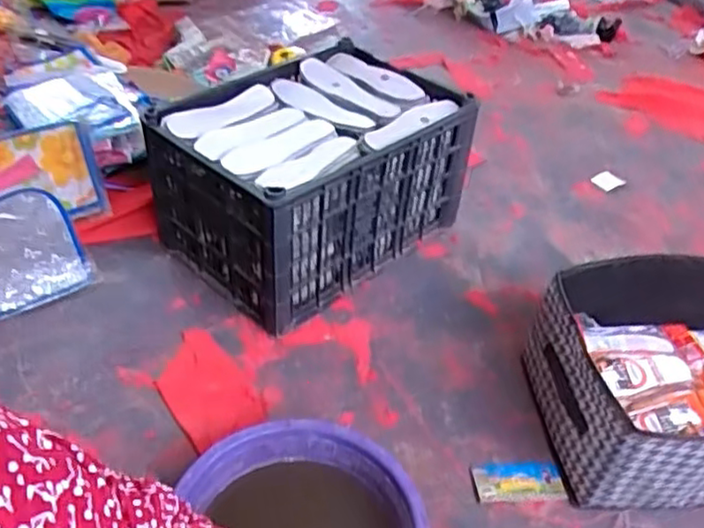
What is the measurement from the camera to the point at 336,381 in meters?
1.055

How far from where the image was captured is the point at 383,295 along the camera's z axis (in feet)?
4.000

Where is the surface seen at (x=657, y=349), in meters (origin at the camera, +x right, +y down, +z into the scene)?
(0.473, 0.132, 1.065)

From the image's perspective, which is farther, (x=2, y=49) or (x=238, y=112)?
(x=2, y=49)

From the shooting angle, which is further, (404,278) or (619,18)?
(619,18)

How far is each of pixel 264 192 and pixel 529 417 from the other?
51.3cm

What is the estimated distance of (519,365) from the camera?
1.078 m

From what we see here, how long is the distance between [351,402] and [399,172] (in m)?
0.386

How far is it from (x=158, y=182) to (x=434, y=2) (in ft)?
4.361

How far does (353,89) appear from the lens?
1.292 m

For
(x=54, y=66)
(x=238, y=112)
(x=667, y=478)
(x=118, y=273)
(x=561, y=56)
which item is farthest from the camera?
(x=561, y=56)

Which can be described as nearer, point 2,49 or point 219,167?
point 219,167

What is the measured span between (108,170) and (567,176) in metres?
1.008

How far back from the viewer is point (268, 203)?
0.963 meters

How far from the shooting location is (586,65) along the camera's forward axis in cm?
197.5

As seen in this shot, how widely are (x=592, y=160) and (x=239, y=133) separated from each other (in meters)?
0.855

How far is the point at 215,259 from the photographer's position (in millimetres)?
1210

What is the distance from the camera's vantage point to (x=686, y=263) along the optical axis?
104.4 cm

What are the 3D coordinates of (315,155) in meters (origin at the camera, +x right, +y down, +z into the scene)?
(-0.059, -0.174, 1.094)

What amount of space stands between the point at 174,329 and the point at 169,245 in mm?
224

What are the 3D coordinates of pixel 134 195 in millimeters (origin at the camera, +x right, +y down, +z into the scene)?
(-456, -144, 1415)

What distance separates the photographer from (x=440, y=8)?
2.203 m

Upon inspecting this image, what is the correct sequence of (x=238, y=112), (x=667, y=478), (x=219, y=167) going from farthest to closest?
(x=238, y=112)
(x=219, y=167)
(x=667, y=478)
